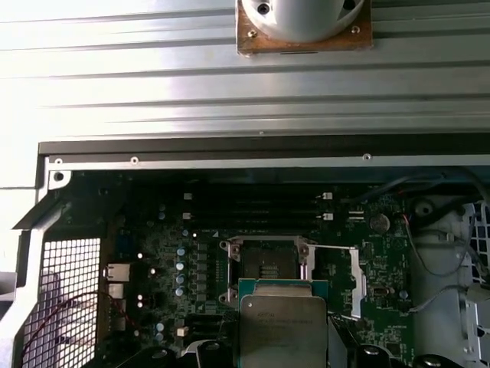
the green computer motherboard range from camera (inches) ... 12.9
